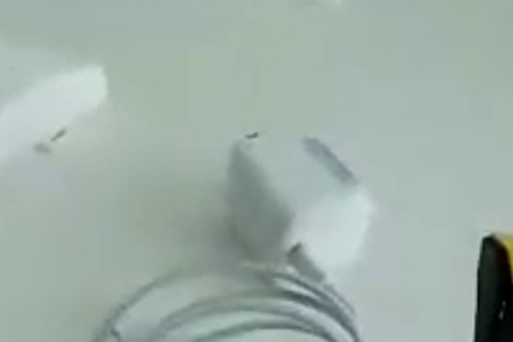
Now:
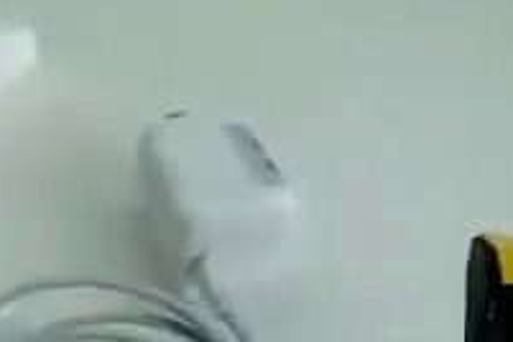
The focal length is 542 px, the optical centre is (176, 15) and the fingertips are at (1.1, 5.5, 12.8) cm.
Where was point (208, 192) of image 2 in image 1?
[299, 191]
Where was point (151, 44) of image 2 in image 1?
[207, 79]
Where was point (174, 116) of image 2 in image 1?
[253, 136]
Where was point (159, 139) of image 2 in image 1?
[247, 152]
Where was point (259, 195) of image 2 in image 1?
[340, 192]
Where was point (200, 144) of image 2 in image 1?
[282, 154]
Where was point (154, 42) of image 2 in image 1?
[209, 77]
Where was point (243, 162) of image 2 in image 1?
[323, 166]
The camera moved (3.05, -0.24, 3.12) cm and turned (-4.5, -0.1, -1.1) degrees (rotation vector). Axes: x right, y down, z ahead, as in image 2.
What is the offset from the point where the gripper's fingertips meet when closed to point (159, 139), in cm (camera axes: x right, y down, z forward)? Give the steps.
Match in image 1: (247, 152)
Lens distortion: small
With the camera's turn undone = (247, 152) rotated by (4.5, 0.1, 1.1) degrees = (245, 109)
Disparity in x = 245 - 159 = 86 px
Pixels from centre = 245 - 176 = 69 px
Depth = (focal length * move right - pixels from centre * move ahead) / disparity = (542 * 3.05 - 69 * 3.12) / 86 = (1653.1 - 215.28) / 86 = 1437.82 / 86 = 16.7 cm
Right of the camera = (x - centre x) * depth / focal length = (159 - 176) * 16.7 / 542 = -0.5 cm
Down from the camera = (y - centre y) * depth / focal length = (139 - 15) * 16.7 / 542 = 3.8 cm
From the fingertips = (right, down, depth) - fingertips = (-0.5, 3.8, 16.7) - (1.1, 5.5, 12.8) = (-1.6, -1.7, 3.9) cm
Between the fingers? no
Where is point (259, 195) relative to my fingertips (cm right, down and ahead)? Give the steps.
Match in image 1: (340, 192)
Lens distortion: too large to triangulate
Depth by eye: about 13.6 cm
Right of the camera: about 2.2 cm
Down from the camera: about 4.7 cm
From the fingertips = (right, down, depth) - fingertips = (2.2, 4.7, 13.6) - (1.1, 5.5, 12.8) = (1.1, -0.8, 0.8) cm
Between the fingers? maybe
